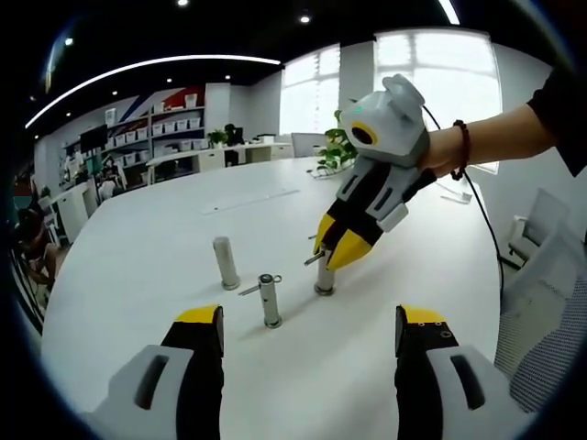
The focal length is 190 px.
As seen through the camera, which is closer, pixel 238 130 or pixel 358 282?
pixel 358 282

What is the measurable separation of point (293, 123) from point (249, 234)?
13.536 feet

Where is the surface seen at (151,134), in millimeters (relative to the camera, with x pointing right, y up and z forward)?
(-3695, 2149, 3212)

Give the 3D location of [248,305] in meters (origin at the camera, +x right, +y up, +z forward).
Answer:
(-0.064, -0.092, 0.198)

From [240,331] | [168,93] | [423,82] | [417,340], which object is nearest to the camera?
[417,340]

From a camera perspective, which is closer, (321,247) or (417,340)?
(417,340)

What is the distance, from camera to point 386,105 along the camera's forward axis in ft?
0.429

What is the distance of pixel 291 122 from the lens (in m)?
3.872

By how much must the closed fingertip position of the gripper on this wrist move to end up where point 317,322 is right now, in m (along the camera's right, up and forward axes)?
(0.009, -0.043, 0.067)

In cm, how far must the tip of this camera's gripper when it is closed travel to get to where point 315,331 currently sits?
7.5

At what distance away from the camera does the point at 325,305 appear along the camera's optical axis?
0.667 ft

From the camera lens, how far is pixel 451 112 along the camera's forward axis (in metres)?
1.495

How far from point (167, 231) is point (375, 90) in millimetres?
2925

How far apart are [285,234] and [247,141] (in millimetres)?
3867

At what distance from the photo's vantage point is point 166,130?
3429 mm

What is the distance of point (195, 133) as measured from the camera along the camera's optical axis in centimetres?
398.6

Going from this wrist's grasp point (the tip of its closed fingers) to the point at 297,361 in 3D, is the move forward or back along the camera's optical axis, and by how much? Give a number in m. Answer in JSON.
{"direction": "forward", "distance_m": 0.025}

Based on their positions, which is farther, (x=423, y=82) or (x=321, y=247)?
(x=423, y=82)

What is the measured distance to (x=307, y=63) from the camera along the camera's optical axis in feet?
10.005

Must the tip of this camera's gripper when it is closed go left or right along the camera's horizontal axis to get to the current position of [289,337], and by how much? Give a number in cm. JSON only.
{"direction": "left", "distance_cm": 1.9}

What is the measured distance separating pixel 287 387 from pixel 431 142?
0.863 ft

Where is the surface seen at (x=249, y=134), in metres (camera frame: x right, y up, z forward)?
(-1.681, 2.666, 5.210)

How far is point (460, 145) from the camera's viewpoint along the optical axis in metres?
0.151

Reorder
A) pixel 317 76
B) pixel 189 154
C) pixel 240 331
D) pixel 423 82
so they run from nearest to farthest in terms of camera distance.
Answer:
pixel 240 331 < pixel 423 82 < pixel 189 154 < pixel 317 76

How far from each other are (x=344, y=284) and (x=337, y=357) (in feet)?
0.335

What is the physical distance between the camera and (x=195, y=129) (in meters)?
3.946

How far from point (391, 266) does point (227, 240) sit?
9.02 inches
